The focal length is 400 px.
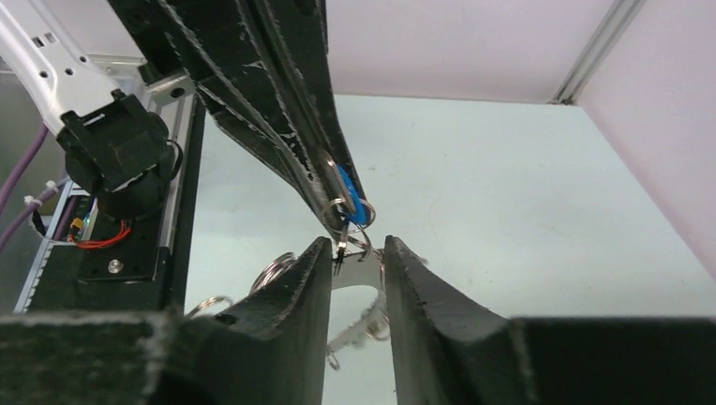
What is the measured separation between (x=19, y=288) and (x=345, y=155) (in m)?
0.441

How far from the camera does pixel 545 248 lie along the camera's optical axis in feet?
1.800

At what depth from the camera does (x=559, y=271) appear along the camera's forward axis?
1.737ft

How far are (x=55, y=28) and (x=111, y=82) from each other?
58 mm

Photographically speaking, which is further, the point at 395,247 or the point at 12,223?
the point at 12,223

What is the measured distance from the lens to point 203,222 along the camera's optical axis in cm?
48.9

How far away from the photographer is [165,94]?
164 millimetres

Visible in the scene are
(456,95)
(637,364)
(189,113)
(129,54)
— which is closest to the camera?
(637,364)

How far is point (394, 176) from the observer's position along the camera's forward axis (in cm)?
58.8

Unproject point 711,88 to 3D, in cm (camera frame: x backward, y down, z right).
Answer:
(-57.1, -16.4, 50.9)

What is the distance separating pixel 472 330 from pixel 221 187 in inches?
19.74

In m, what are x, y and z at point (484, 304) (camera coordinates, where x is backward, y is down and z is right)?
(-0.480, 0.121, 0.151)

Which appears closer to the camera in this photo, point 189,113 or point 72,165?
point 72,165

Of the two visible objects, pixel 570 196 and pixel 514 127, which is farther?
pixel 514 127

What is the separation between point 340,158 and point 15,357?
11.1cm

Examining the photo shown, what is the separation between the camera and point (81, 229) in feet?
1.486

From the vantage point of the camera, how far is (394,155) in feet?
2.017

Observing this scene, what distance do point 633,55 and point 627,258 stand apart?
1.214 ft

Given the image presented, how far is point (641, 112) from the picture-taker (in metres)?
0.677

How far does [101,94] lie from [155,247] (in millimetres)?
169

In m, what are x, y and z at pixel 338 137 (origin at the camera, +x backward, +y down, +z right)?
(-0.135, -0.022, -0.006)

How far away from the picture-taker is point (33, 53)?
1.097 feet

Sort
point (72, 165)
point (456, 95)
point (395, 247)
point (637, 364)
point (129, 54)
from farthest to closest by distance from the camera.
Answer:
point (456, 95) → point (129, 54) → point (72, 165) → point (395, 247) → point (637, 364)
